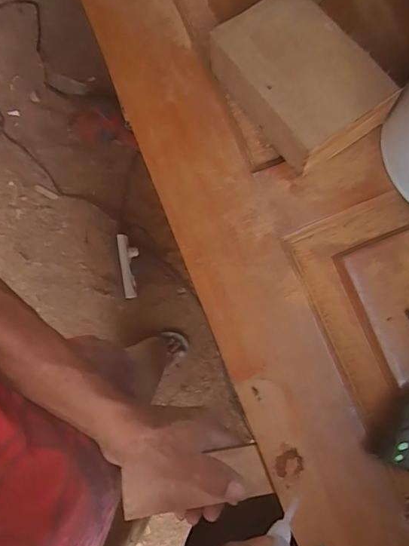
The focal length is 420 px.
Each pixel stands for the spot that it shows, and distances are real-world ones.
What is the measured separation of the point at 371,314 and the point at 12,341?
0.33m

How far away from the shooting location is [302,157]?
388 mm

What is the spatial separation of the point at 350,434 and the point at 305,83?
12.88 inches

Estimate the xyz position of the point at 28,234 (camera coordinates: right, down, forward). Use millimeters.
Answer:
(-543, -118, 1314)

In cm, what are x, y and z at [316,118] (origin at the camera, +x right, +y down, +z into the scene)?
(10.1, -13.9, 37.6)

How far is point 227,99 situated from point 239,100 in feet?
0.08

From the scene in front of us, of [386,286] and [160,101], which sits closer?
[386,286]

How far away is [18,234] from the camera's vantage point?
132.0 centimetres

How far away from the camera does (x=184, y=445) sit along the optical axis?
0.38m

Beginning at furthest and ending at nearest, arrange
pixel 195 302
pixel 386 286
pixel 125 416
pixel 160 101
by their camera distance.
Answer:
pixel 195 302, pixel 160 101, pixel 386 286, pixel 125 416

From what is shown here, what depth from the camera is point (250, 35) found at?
16.15 inches

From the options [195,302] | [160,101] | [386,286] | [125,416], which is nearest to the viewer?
[125,416]

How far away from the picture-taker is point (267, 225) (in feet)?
1.39

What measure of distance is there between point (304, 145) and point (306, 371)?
209mm

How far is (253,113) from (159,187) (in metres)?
0.12

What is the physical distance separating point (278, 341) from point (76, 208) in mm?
1071

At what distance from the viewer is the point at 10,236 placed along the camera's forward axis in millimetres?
1321

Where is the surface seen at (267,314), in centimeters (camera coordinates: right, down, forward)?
(6.0, 4.0, 40.7)

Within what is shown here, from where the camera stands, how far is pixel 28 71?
1.40m

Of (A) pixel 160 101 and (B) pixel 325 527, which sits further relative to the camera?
(A) pixel 160 101

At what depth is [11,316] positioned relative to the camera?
349 mm

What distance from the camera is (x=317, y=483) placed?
0.39m

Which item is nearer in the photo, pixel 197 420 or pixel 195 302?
pixel 197 420
